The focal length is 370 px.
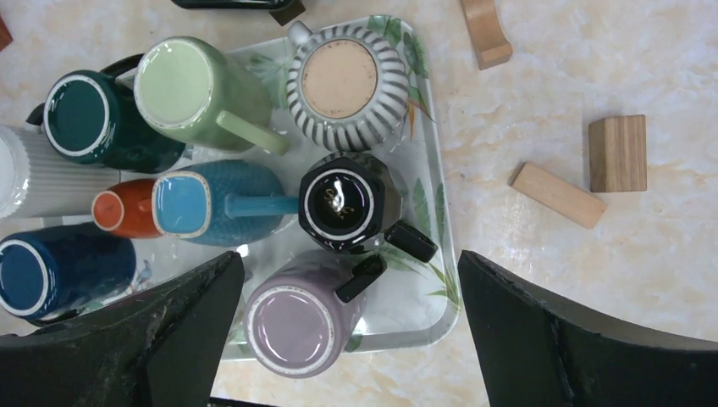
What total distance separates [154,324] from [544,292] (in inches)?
3.86

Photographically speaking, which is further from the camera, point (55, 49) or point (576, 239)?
point (55, 49)

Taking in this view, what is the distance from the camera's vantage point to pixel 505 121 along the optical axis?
32.9 centimetres

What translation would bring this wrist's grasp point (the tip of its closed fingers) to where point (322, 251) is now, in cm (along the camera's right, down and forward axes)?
(-3.2, 2.4, 21.0)

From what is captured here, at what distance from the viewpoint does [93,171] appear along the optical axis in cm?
36.7

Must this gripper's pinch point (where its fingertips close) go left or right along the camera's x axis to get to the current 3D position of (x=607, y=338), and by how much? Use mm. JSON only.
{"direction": "right", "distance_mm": 48}

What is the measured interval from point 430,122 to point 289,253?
0.609 feet

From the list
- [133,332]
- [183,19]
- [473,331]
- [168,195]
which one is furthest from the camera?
[183,19]

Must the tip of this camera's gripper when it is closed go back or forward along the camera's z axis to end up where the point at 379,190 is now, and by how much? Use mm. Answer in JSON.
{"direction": "forward", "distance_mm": 90}

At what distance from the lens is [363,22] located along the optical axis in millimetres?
336

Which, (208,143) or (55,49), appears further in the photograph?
(55,49)

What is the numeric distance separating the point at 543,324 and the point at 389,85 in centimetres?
22.3

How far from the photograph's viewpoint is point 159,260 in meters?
0.40

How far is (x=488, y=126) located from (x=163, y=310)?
310 millimetres

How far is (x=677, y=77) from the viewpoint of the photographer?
30.1 centimetres

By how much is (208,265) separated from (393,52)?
0.699 ft

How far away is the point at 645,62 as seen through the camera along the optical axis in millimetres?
305

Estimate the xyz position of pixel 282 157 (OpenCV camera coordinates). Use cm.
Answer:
(-7.7, -4.8, 36.5)

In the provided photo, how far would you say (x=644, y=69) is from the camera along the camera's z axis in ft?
1.00

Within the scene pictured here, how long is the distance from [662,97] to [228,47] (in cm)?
40.6

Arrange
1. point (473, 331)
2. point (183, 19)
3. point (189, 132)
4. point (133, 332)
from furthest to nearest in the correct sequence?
point (183, 19) > point (189, 132) > point (473, 331) > point (133, 332)

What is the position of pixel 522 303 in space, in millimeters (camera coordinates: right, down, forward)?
(41, 25, 92)

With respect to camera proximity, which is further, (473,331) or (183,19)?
(183,19)

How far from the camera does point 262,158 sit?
0.37 meters

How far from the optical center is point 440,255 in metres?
0.34

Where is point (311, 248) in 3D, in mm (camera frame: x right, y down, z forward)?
(-48, 41, 362)

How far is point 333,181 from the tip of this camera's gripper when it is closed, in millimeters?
100
